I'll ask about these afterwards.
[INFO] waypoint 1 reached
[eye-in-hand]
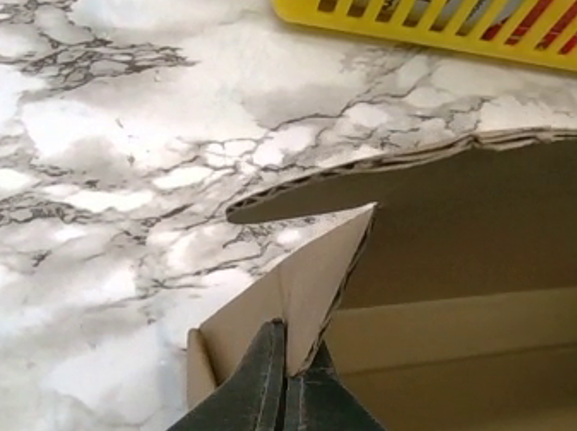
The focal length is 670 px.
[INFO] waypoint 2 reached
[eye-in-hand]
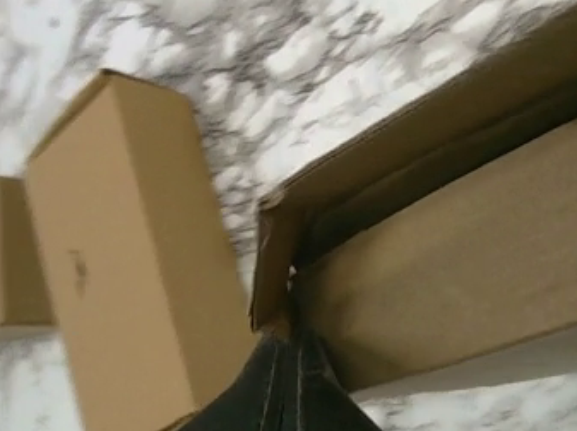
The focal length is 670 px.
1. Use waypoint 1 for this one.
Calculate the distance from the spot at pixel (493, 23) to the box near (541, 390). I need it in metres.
0.181 m
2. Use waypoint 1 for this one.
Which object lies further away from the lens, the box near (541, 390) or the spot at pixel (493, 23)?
the spot at pixel (493, 23)
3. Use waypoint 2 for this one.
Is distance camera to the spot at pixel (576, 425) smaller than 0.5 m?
yes
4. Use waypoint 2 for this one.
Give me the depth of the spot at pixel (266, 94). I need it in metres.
0.344 m
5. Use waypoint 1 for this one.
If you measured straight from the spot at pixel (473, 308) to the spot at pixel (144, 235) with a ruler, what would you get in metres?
0.122 m
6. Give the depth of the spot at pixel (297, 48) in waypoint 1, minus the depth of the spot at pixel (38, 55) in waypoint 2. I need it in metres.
-0.175 m
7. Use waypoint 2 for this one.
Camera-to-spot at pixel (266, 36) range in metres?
0.347 m
